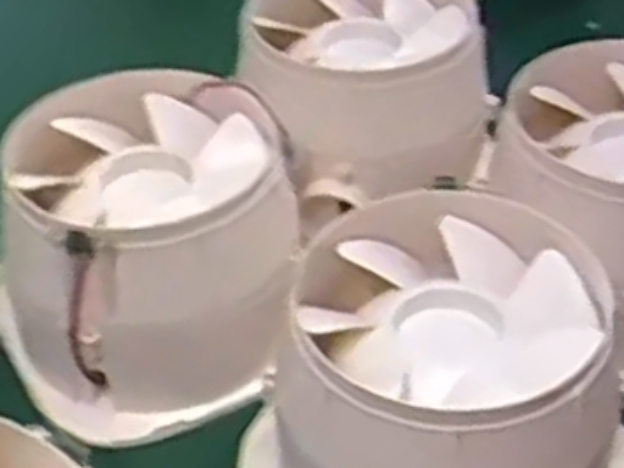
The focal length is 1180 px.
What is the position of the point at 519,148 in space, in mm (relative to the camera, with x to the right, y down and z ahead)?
(86, -36, 488)

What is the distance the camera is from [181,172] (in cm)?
51.8

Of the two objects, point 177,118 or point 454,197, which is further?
point 177,118

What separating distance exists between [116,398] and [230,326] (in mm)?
57

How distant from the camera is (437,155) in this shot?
58.1cm

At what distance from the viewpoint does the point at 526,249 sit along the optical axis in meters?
0.467

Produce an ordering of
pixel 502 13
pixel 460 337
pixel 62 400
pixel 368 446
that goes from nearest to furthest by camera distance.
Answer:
pixel 368 446
pixel 460 337
pixel 62 400
pixel 502 13

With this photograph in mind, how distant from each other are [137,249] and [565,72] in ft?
0.721

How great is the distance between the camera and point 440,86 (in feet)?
1.819

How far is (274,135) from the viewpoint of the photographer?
53.0cm

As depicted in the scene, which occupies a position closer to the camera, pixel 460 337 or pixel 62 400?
pixel 460 337

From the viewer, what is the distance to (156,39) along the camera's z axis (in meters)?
1.327

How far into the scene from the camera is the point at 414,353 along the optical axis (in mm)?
428

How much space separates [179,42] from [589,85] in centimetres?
86.7

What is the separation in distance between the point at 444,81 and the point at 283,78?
0.077 m

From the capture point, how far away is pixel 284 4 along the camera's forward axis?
60.6 centimetres

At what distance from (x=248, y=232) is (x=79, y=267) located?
0.225 feet

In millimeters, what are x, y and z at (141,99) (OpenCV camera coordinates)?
(-78, -62, 541)

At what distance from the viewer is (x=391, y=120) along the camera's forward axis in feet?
1.809

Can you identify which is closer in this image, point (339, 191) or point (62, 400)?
point (62, 400)

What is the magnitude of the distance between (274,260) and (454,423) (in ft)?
0.476

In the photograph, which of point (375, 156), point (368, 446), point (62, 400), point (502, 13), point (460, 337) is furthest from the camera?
point (502, 13)

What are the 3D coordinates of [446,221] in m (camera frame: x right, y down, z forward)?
(0.053, -0.005, 0.468)
